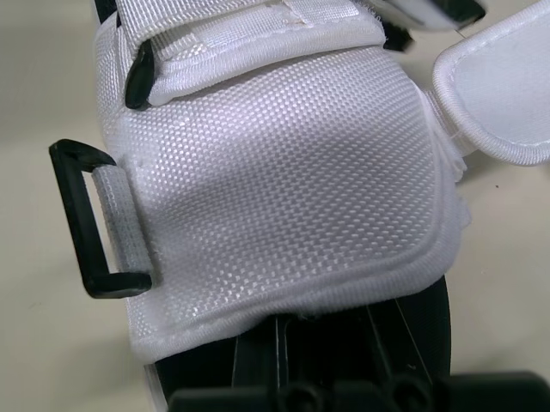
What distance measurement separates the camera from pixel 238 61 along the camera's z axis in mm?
73

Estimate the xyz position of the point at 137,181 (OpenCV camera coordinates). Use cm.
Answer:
(-3.2, -0.6, 7.8)

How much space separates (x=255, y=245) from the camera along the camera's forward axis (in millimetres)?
65

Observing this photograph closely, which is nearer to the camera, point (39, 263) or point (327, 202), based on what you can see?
point (327, 202)

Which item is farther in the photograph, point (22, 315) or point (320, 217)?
point (22, 315)

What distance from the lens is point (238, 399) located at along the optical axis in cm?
4.4

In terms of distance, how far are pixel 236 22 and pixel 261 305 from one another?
0.06 metres

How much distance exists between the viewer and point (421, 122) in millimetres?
80

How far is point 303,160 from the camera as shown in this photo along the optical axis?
68mm

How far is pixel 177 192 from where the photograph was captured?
0.241 ft

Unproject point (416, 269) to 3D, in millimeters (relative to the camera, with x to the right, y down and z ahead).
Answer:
(26, 12, 63)

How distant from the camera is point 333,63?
0.08 metres

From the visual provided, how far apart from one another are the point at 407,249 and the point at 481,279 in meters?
0.08

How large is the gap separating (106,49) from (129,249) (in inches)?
2.13

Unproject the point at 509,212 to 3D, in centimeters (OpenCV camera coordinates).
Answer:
(10.2, 0.2, 14.6)

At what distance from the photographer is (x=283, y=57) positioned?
0.245ft

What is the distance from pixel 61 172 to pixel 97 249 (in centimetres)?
1.7

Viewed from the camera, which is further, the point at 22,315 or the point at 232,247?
the point at 22,315

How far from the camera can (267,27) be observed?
75mm

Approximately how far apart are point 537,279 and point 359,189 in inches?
4.40

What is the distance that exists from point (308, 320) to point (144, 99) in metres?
0.06
